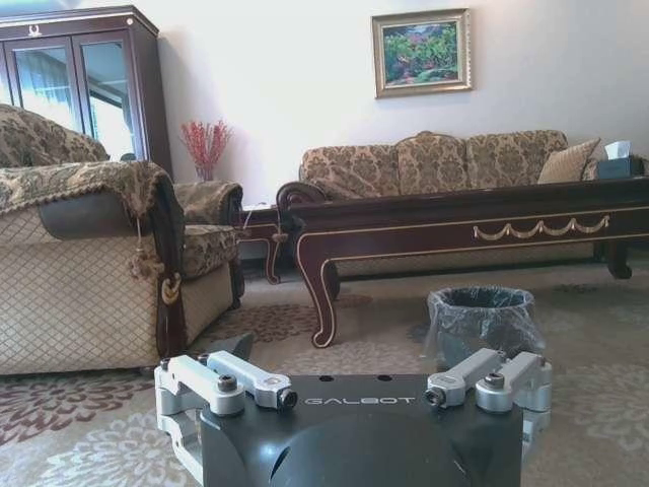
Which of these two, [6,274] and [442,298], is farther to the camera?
[6,274]

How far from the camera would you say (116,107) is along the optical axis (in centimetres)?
304.3

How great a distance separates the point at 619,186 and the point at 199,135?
2.798 m

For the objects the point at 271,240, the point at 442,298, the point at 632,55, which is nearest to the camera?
the point at 442,298

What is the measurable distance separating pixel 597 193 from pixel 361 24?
8.618 ft

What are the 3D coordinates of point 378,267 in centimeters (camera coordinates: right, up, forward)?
(32.6, -11.2, 248.6)

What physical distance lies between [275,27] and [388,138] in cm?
130.9

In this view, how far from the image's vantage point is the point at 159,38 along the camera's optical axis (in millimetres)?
3323

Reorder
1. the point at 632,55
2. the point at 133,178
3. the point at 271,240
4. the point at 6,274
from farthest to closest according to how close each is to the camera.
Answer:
the point at 632,55 → the point at 271,240 → the point at 6,274 → the point at 133,178

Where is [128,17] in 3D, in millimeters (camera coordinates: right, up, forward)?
(-1443, 1688, 2884)

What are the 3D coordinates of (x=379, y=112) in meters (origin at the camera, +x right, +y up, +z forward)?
(0.447, 1.146, 3.333)

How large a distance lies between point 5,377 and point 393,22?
3388mm

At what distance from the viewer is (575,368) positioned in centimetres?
108.3

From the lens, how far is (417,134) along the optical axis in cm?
323.4

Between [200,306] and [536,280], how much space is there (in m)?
1.759

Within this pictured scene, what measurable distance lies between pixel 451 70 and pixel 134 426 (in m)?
3.342

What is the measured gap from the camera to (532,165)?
2.980 meters

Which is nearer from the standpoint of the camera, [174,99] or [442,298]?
[442,298]

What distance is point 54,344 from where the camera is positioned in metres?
1.207

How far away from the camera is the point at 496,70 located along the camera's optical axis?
10.701ft

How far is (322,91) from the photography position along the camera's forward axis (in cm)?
332.8

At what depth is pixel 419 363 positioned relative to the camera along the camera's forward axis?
1.208 m

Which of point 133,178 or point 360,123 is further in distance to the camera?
point 360,123
